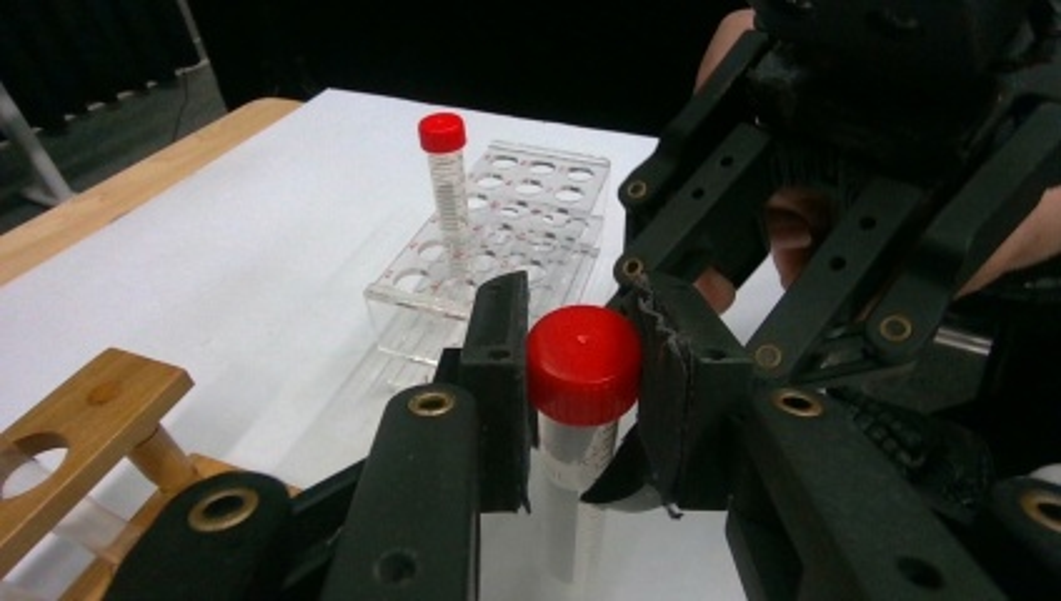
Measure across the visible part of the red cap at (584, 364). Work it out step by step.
Real size ≈ 2.3 cm
Edges: (584, 306), (584, 424)
Size in pixels = 424 - 306 = 118 px
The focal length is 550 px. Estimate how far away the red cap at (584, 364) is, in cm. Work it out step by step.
Depth = focal length × real size / size in pixels = 550 × 2.3 / 118 = 10.7 cm
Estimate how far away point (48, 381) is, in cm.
29.2
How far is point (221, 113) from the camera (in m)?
1.970
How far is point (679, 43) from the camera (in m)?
0.855
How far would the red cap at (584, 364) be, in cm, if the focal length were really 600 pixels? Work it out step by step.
Depth = focal length × real size / size in pixels = 600 × 2.3 / 118 = 11.7 cm
